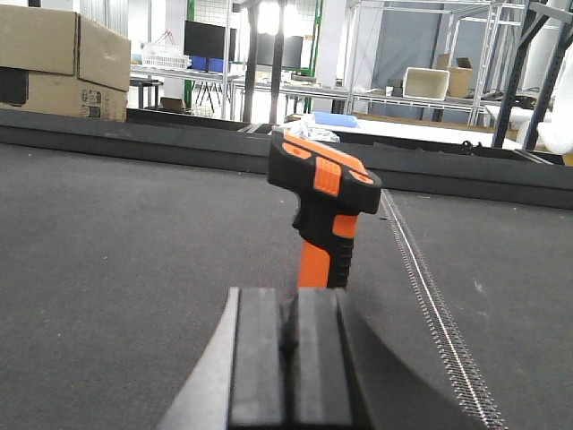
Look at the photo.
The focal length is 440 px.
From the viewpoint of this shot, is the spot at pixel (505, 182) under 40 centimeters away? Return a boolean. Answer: False
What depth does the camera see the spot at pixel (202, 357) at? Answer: Approximately 9.2 centimeters
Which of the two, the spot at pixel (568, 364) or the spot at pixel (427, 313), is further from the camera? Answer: The spot at pixel (427, 313)
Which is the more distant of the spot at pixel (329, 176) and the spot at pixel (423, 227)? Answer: The spot at pixel (423, 227)
